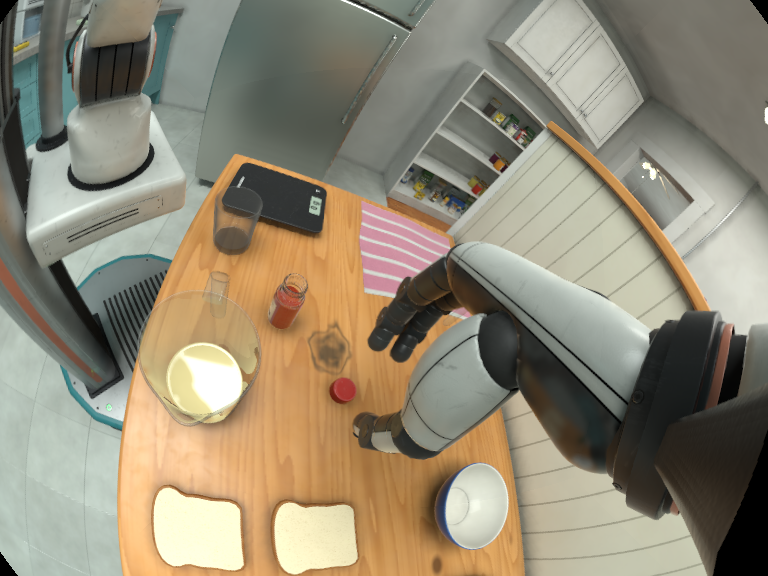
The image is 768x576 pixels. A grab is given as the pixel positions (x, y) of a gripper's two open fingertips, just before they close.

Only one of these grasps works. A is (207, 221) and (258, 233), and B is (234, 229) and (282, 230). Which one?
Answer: A

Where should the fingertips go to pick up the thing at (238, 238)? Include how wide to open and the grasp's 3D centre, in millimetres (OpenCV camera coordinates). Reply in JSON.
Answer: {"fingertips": [[210, 227], [260, 230]], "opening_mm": 84, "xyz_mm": [-234, -93, 395]}

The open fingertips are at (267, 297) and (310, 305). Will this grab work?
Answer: Yes

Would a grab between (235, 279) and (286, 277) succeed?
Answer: No

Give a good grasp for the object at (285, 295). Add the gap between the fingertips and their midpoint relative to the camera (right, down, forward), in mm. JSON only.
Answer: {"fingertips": [[269, 286], [309, 305]], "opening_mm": 62, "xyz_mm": [-131, 12, 374]}

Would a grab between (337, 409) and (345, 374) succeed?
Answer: Yes

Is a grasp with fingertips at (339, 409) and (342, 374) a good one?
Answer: Yes

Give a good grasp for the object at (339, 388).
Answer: [[330, 375], [352, 408]]

